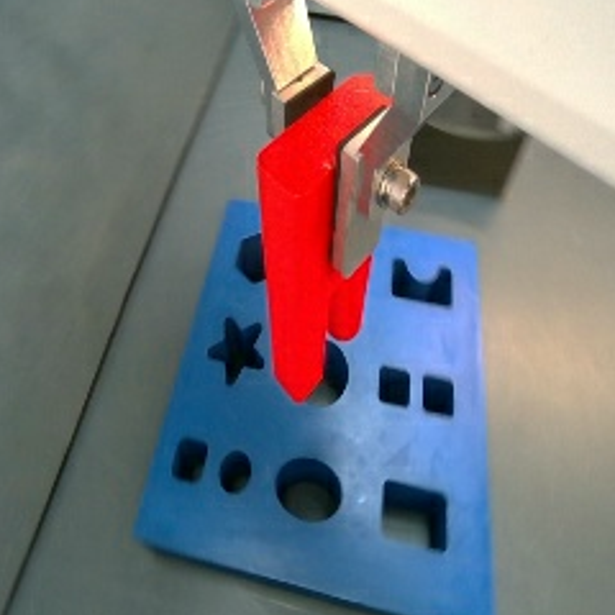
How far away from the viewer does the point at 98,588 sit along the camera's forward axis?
29.2cm

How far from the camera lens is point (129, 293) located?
1.309 ft

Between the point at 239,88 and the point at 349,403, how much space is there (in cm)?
38.0

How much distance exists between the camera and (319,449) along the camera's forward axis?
0.934 feet

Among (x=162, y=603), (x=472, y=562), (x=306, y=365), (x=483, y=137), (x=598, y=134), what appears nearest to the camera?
(x=598, y=134)

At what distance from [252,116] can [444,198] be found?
0.815ft

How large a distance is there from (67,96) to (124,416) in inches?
9.27

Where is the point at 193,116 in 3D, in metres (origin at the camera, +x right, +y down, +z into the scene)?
(-0.144, -0.181, 0.502)

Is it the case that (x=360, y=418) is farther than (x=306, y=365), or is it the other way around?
(x=360, y=418)

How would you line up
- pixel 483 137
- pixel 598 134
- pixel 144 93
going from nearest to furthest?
pixel 598 134 < pixel 483 137 < pixel 144 93

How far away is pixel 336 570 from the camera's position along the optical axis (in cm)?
25.3

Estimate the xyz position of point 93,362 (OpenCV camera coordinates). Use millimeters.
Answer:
(-193, 37, 357)

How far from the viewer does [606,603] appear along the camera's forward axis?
11.42 inches

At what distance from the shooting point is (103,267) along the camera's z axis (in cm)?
37.7

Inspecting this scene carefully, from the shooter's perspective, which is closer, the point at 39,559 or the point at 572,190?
the point at 39,559

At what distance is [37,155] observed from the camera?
34.7 centimetres

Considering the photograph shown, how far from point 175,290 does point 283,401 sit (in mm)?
165

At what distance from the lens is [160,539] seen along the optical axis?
26.1 centimetres

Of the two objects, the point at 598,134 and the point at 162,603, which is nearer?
the point at 598,134

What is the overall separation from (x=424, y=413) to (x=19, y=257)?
13.25 inches

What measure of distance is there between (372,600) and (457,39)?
245mm

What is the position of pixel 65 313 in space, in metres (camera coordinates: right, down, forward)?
(-0.211, 0.004, 0.344)

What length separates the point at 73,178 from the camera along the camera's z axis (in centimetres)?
36.7
